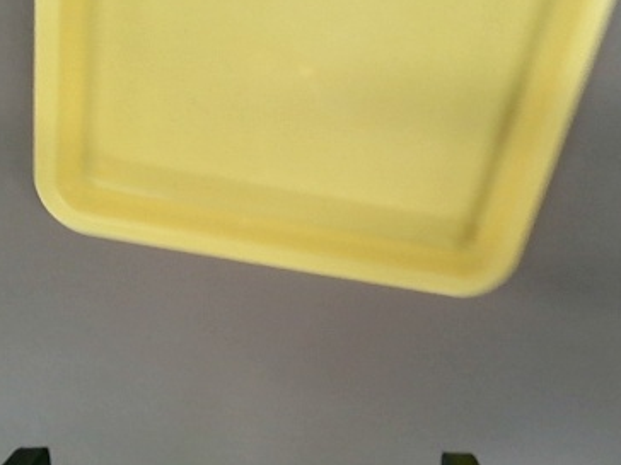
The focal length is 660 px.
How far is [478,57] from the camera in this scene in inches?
16.62

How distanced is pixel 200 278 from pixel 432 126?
0.668 ft

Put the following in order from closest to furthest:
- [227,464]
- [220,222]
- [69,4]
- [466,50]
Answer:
[69,4] → [466,50] → [220,222] → [227,464]

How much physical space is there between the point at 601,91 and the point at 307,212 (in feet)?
0.69

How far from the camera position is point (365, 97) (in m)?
0.43

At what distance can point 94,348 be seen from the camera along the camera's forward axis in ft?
1.74

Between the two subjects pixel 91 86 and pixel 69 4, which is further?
pixel 91 86

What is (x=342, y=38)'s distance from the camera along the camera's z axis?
41.8 centimetres

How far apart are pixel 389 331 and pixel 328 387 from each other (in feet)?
0.24

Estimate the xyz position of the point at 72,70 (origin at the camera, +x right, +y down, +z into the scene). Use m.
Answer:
(-0.153, -0.104, 0.418)

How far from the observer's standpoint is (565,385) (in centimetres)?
54.2

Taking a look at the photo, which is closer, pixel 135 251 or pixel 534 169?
pixel 534 169

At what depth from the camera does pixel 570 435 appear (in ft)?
1.86

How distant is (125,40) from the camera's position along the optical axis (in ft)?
1.37

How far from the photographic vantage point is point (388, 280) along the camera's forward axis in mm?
470

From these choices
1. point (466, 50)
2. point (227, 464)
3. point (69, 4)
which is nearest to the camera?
point (69, 4)

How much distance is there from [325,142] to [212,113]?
7.8cm

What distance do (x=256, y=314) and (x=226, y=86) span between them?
180 mm

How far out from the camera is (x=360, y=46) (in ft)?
1.38

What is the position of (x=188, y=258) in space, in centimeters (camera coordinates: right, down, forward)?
(-9.1, 1.9, 49.2)

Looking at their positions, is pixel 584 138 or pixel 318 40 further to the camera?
pixel 584 138

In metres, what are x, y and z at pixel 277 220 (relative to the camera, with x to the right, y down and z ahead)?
(-0.024, -0.009, 0.475)

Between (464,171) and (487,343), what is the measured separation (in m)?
0.15
